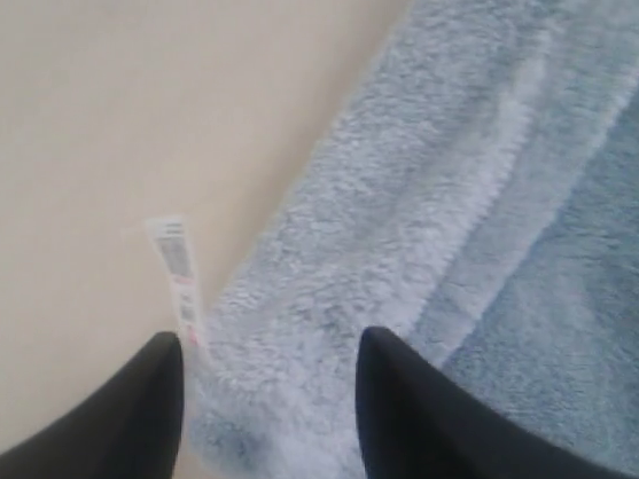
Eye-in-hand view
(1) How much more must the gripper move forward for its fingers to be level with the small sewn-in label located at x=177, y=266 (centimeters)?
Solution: Estimated 10.3 centimeters.
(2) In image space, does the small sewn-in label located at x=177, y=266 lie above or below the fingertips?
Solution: The small sewn-in label located at x=177, y=266 appears above the fingertips in the shot.
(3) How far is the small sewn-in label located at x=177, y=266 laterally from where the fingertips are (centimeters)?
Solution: It comes to 3.8 centimeters left.
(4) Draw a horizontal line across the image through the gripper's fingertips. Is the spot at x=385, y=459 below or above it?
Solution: In the image, the spot at x=385, y=459 is below the gripper's fingertips.
